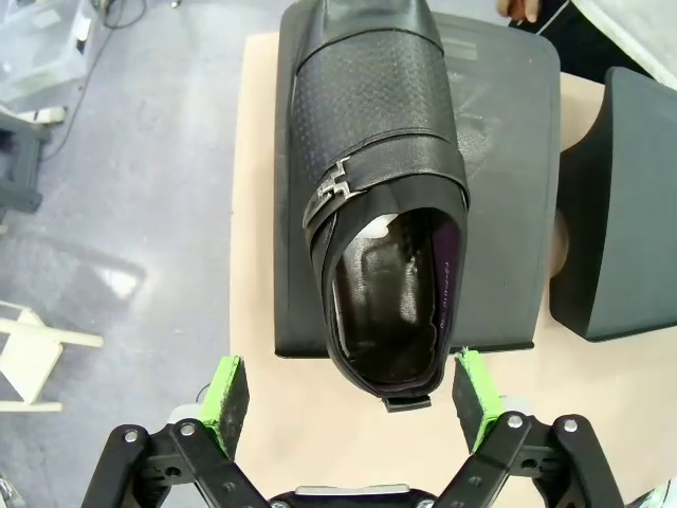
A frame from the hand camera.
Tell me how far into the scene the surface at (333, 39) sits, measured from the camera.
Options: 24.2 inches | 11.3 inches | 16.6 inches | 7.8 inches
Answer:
7.8 inches
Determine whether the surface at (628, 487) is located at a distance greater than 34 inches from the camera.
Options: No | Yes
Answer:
No
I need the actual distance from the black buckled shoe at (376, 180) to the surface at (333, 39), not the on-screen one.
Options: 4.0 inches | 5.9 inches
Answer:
4.0 inches
